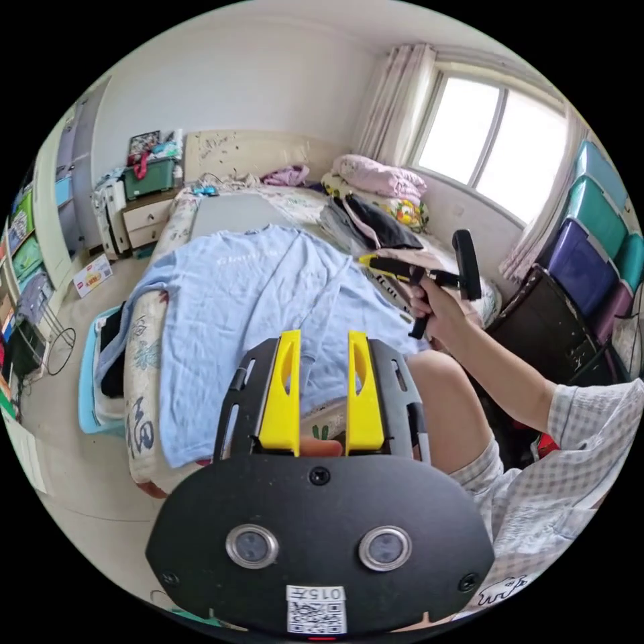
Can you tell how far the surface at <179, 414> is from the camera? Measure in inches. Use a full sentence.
Relative to the camera, the surface at <179, 414> sits at a depth of 9 inches.
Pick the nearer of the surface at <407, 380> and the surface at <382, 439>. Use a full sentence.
Weighing the surface at <407, 380> against the surface at <382, 439> for camera distance, the nearer is the surface at <382, 439>.
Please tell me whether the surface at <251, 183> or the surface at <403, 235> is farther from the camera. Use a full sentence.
From the camera's viewpoint, the farther of the surface at <251, 183> and the surface at <403, 235> is the surface at <251, 183>.
